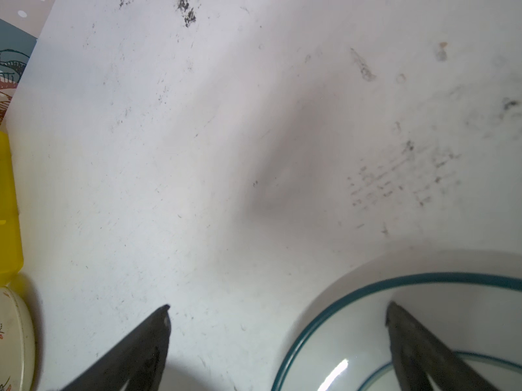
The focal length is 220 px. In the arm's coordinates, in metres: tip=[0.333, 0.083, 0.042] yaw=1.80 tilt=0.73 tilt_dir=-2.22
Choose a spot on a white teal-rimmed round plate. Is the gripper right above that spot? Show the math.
White teal-rimmed round plate: pixel (476, 322)
Going straight down, the gripper lands at: (304, 294)
Gap right in the image ≈ 0.072 m
Gap up in the image ≈ 0.001 m
Image right, in the arm's axes = (cos(yaw), sin(yaw)) = (cos(1.80), sin(1.80)) = (-0.227, 0.974)
Image up, in the arm's axes = (-sin(yaw), cos(yaw)) = (-0.974, -0.227)
Move = gap right × image right + gap up × image up = 0.072 × (-0.227, 0.974) + 0.001 × (-0.974, -0.227) = (-0.017, 0.070) m
Goal = tip + move = (0.333, 0.083) + (-0.017, 0.070) = (0.316, 0.153) m
Distance to move = √((-0.017)² + 0.070²) = 0.072 m
Lined up (within 0.02 m)? 0.072 ≥ 0.02, so no
